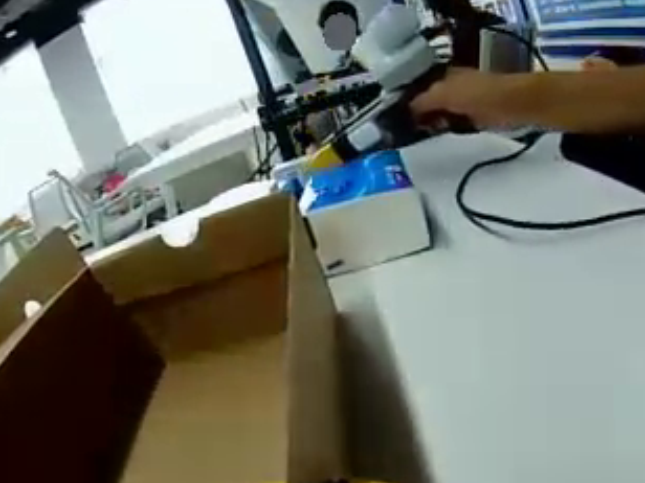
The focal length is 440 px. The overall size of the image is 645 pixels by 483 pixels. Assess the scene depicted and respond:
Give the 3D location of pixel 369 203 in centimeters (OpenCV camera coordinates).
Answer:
(3.5, -2.9, 33.1)

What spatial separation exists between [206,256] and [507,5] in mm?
3971

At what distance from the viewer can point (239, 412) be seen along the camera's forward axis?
0.741ft

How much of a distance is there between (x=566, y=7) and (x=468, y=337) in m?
3.243

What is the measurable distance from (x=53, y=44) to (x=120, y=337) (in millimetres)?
4379

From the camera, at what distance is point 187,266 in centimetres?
28.8

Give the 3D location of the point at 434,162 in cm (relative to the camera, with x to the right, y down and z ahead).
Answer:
(14.8, -10.7, 56.8)

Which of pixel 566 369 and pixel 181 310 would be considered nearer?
pixel 566 369

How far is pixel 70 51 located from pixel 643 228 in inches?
175.15

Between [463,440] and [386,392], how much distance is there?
0.178 feet

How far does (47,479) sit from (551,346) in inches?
10.60

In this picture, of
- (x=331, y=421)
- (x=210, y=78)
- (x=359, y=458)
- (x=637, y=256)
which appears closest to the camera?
(x=331, y=421)

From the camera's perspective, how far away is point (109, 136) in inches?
146.15

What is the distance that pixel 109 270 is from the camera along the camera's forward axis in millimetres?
284

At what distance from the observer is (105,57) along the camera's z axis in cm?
345.4

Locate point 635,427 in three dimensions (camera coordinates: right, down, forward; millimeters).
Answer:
(138, 76, 144)

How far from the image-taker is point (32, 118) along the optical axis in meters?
3.551

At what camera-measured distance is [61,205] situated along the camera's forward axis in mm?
2643

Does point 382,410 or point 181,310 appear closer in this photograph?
point 382,410

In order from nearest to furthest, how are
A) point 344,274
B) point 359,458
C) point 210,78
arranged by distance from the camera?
point 359,458 < point 344,274 < point 210,78

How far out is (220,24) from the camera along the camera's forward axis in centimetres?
353.9

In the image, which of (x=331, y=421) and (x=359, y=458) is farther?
(x=359, y=458)

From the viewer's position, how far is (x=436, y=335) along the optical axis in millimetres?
250
